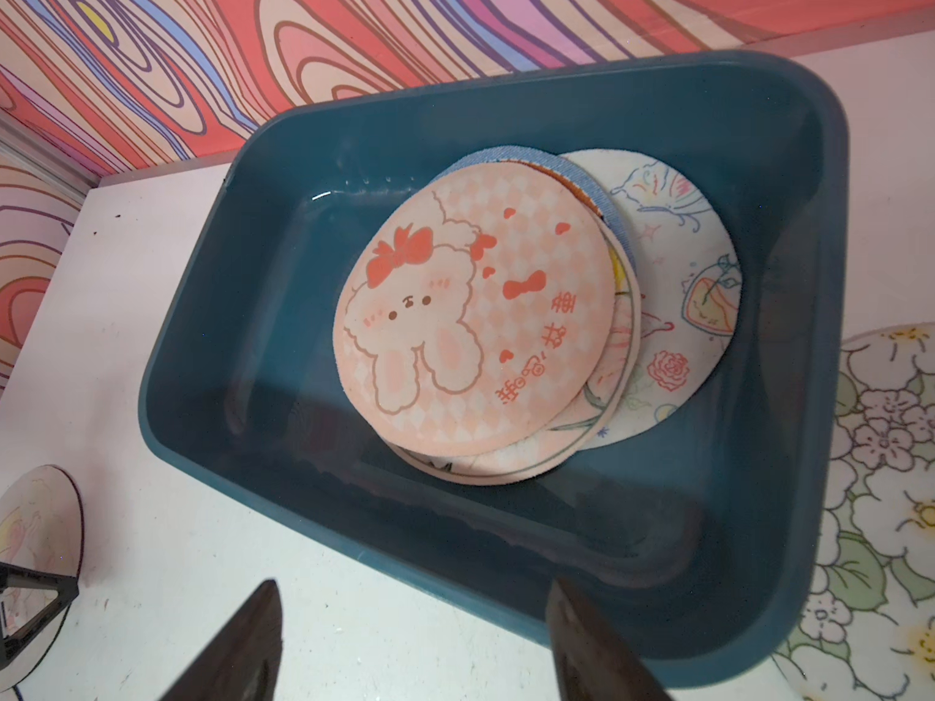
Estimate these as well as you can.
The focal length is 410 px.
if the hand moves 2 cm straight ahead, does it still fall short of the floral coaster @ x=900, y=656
yes
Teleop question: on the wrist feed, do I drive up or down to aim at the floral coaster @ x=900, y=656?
down
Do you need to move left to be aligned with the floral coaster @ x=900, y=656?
no
